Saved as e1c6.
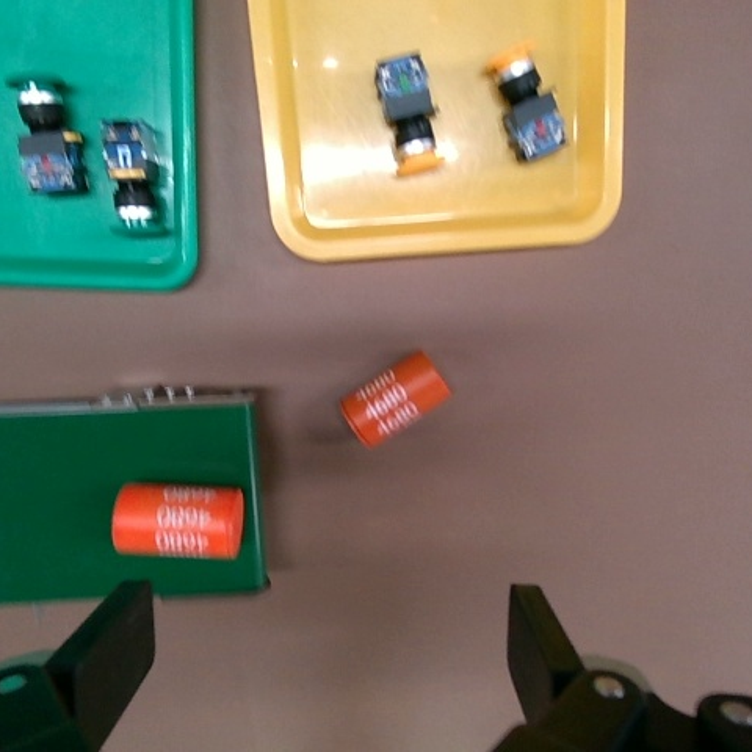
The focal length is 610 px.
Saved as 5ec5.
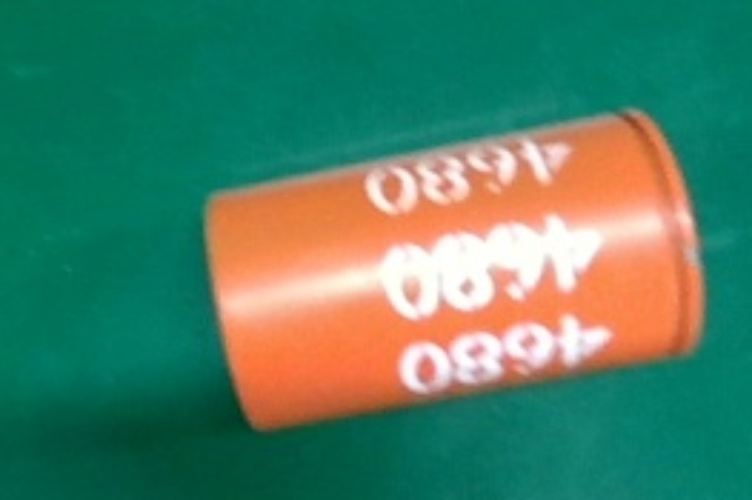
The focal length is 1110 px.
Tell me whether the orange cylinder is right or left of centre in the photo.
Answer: right
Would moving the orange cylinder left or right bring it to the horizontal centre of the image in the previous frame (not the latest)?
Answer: right
